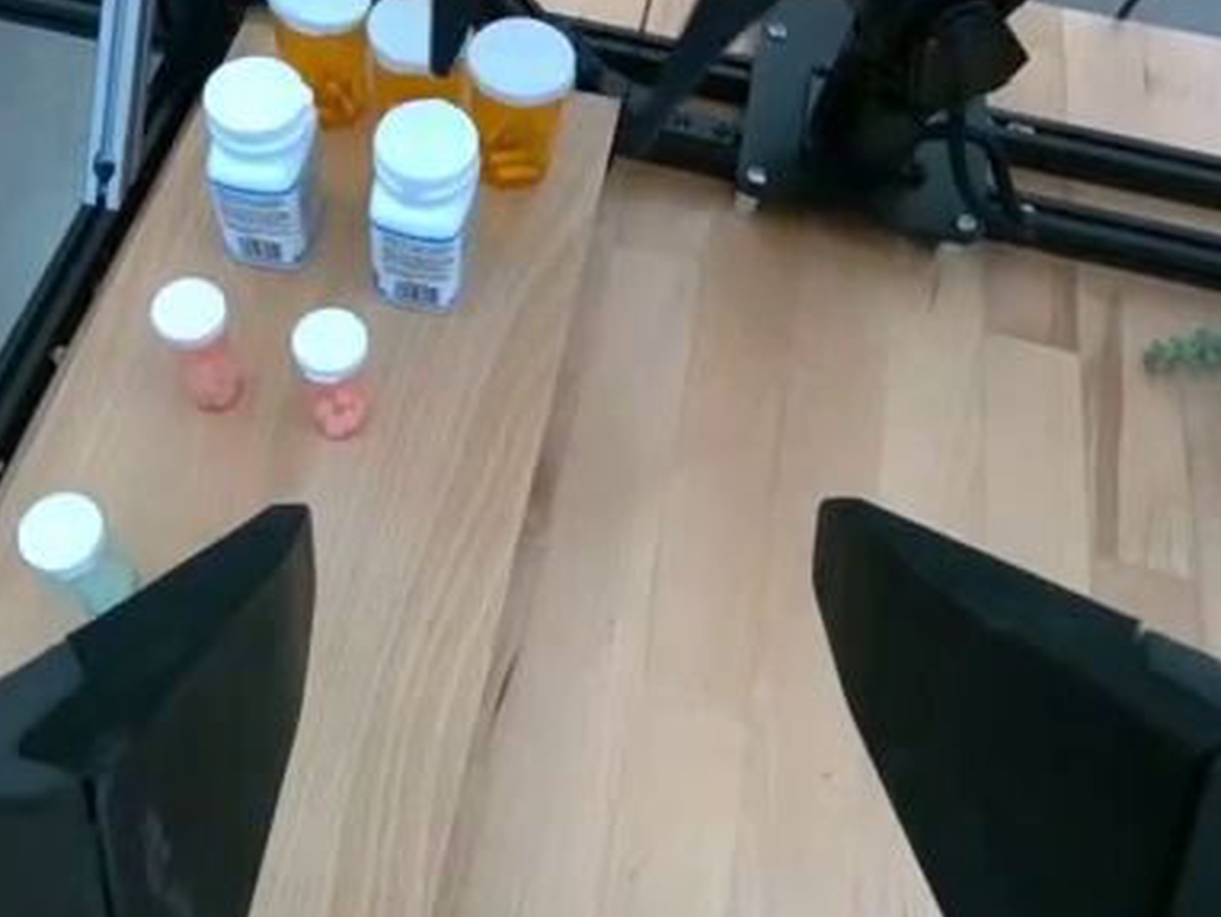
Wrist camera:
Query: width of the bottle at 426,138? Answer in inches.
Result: about 1.5 inches
